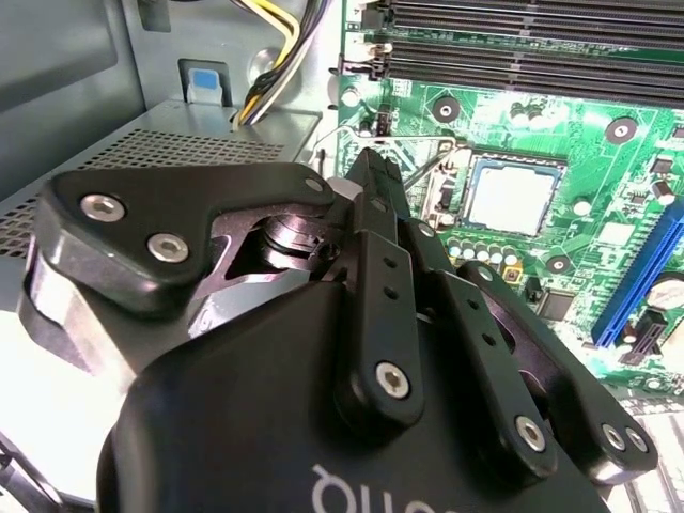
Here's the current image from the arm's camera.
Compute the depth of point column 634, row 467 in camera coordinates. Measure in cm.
8.5cm.
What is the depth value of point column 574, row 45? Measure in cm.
16.6cm.
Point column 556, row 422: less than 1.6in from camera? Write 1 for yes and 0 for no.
0
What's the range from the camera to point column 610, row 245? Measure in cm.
21.6cm.
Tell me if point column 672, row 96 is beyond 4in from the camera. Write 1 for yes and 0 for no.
1
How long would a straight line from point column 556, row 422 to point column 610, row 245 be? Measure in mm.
154mm.
